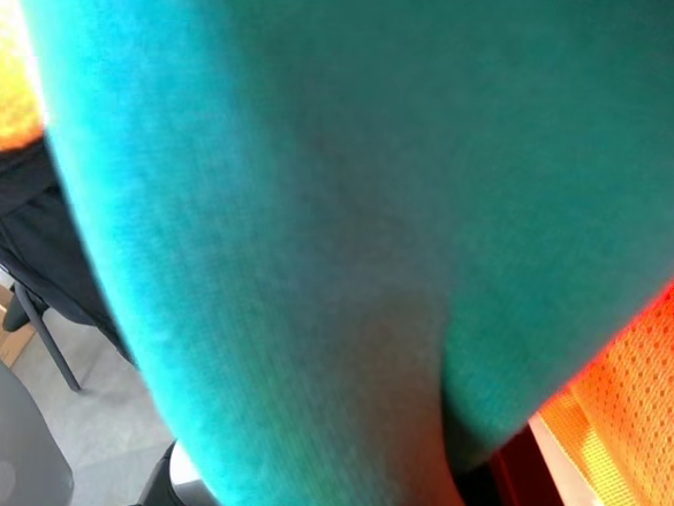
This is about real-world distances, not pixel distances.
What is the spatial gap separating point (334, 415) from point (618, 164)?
0.165 ft

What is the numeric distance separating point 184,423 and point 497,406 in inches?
1.64

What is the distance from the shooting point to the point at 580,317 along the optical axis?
0.062 m

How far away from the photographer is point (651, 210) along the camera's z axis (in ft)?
0.204

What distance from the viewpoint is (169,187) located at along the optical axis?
5.4 cm

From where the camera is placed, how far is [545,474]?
0.070 m

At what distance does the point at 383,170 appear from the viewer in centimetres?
6.0

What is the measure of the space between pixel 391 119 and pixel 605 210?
0.104 feet

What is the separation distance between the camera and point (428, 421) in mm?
58

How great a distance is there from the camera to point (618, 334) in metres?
0.066

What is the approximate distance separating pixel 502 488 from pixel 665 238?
42 mm

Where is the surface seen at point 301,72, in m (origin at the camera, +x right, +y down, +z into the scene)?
(-0.004, -0.022, 0.056)

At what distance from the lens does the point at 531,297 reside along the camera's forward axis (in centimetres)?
6.2

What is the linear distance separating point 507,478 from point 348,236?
0.043 metres

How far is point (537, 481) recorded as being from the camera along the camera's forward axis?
0.068m

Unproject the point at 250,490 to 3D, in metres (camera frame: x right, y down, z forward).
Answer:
(-0.011, 0.029, 0.055)

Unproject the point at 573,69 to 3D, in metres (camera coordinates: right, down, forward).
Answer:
(0.032, -0.025, 0.061)
